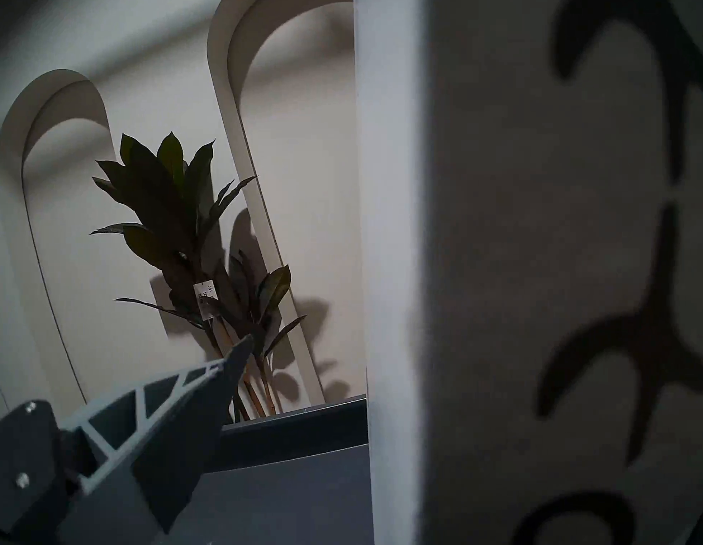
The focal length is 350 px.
Is it the case that the spot at pixel (151,353) is closer to the camera than the spot at pixel (194,19)?
[A] No
[B] Yes
A

Has the spot at pixel (352,363) got more than 300 cm of space between it and the camera?
[A] Yes
[B] No
B

the depth at the spot at pixel (66,99)?
[A] 101 cm
[B] 149 cm
B

Measure how far the spot at pixel (352,363) and the spot at pixel (349,524) are from each other.
[A] 211 cm
[B] 128 cm
B

What is the depth value of the spot at pixel (329,343)?
[A] 269 cm
[B] 471 cm
[C] 87 cm
[D] 153 cm
D

Straight-line distance, the spot at pixel (151,353) to the spot at pixel (66,99)?
[A] 270 cm
[B] 133 cm
[C] 65 cm
[D] 550 cm
B

The spot at pixel (349,524) — depth?
[A] 27 cm
[B] 12 cm
A

What's the depth of the spot at pixel (318,148) in this frame?
[A] 143 cm
[B] 71 cm
[C] 288 cm
[D] 35 cm
A

